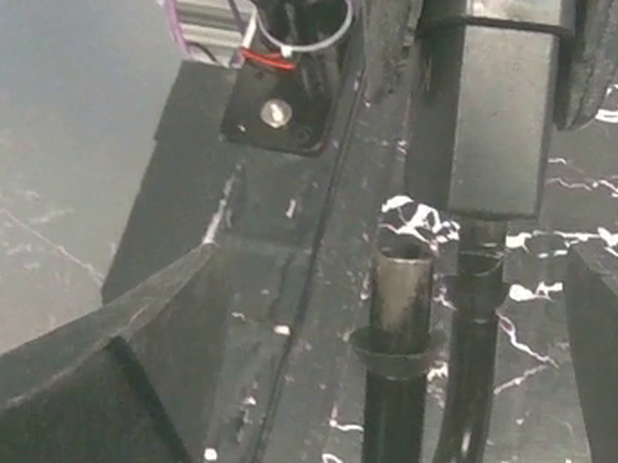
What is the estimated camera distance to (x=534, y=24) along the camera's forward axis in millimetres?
120

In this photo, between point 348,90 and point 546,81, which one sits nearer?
point 546,81

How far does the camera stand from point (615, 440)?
11.0 cm

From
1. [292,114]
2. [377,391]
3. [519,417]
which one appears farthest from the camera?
[292,114]

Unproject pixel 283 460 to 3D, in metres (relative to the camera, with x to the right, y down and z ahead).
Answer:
(-0.012, 0.124, 0.443)

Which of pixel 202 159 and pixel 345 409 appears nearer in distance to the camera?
pixel 345 409

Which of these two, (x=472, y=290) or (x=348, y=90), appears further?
(x=348, y=90)

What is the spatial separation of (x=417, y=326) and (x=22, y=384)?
48mm

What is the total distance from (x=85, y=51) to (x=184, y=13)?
2.92 inches

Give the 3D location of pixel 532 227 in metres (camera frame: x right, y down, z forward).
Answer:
(0.138, -0.002, 0.469)

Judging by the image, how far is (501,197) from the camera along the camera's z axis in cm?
12.1

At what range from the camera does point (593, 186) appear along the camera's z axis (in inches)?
18.62

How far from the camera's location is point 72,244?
1.668 feet

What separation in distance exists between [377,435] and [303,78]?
0.434 metres

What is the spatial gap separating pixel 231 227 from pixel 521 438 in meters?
0.213

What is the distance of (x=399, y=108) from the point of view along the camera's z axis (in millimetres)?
517

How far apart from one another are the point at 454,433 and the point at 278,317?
0.346 m

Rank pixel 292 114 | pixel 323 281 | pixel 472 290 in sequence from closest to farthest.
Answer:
pixel 472 290 → pixel 323 281 → pixel 292 114

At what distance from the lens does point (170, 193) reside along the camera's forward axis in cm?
51.1

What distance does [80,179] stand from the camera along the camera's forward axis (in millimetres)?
525

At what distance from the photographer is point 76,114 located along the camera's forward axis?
0.546 metres

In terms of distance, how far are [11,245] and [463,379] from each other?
1.431 ft

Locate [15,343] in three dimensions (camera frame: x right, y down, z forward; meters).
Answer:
(-0.169, 0.064, 0.487)
